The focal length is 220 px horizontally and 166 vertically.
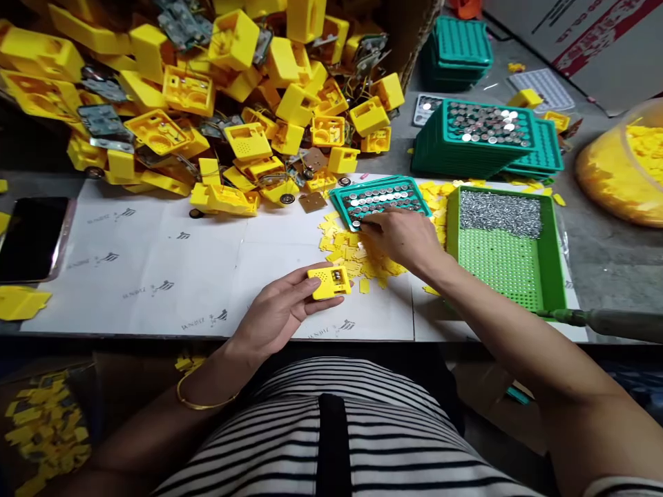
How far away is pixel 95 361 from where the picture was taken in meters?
0.479

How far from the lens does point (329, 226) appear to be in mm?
341

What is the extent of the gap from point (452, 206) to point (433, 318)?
0.729 feet

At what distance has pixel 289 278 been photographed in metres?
0.252

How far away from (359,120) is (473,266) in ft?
1.041

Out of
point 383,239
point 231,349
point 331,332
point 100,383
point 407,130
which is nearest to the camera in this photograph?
point 231,349

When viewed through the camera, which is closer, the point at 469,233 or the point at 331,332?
the point at 331,332

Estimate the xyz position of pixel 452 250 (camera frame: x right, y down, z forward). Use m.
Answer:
(0.178, 0.005, 0.330)

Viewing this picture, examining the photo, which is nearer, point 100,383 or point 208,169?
point 208,169

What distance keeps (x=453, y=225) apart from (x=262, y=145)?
29.8cm

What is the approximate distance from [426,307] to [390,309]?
0.052m

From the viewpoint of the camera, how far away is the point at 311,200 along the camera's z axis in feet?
1.122

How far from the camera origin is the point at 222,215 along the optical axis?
33.8 centimetres

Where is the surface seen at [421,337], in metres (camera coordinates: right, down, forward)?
(0.122, 0.162, 0.306)

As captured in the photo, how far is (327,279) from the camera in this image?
0.245 meters

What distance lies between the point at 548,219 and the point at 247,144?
44.3 centimetres

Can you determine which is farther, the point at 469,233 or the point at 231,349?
the point at 469,233

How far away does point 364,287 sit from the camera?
1.039ft

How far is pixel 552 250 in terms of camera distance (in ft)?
1.056

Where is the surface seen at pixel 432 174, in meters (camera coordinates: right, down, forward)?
(0.170, -0.165, 0.378)

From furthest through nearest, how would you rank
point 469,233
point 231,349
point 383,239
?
point 469,233 > point 383,239 > point 231,349

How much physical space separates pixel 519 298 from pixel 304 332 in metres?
0.311

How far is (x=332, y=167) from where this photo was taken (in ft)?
1.080
